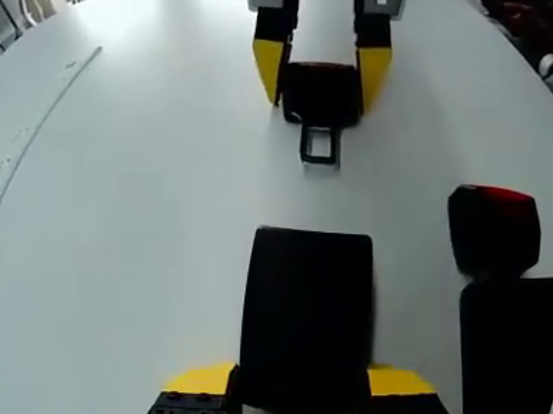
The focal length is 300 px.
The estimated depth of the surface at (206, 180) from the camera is 19.0 cm.
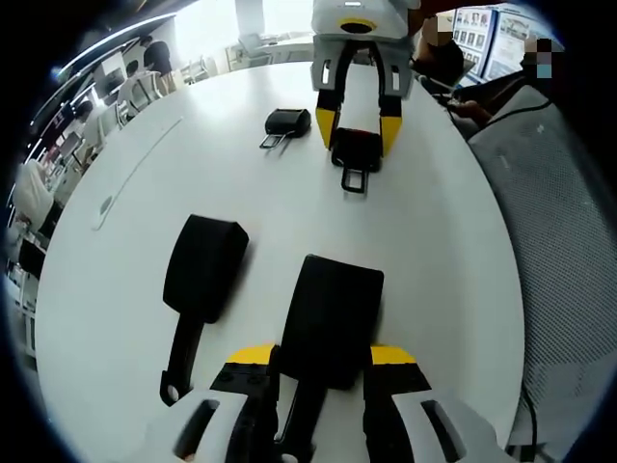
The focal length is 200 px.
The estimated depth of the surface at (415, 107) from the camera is 29.2 cm.
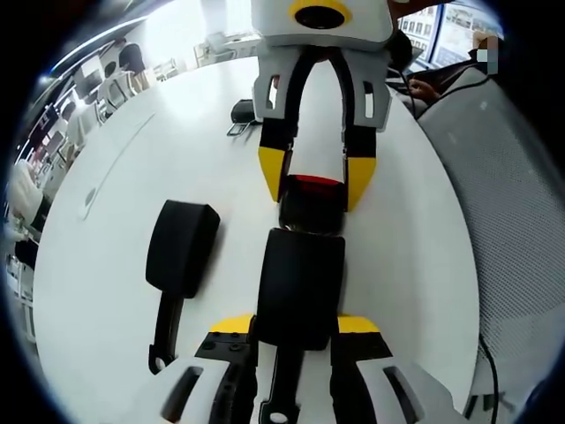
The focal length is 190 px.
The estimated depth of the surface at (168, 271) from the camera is 11.5 cm.
